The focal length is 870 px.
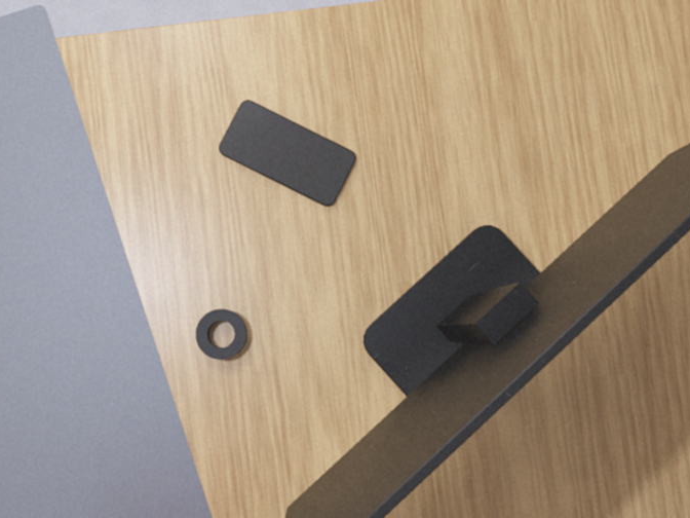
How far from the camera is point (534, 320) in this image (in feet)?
2.368

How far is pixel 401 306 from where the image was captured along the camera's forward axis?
1035 millimetres

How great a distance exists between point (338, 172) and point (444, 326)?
23.0 cm

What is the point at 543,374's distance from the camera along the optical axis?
41.03 inches

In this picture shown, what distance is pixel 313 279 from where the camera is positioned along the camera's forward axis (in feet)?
3.432

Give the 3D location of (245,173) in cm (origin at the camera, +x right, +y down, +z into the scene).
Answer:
(-12.1, -10.4, 105.5)

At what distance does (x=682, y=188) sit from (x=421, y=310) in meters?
0.394

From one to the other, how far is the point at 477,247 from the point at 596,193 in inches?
6.43

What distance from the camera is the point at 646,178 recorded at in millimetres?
933

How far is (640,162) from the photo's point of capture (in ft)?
3.501

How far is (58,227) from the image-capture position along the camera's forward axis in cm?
104.4

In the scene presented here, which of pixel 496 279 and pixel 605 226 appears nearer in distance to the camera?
pixel 605 226

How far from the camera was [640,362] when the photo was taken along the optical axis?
1046mm

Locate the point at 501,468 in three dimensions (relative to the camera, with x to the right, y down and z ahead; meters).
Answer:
(0.187, 0.249, 1.032)

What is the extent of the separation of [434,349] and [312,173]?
25.8cm
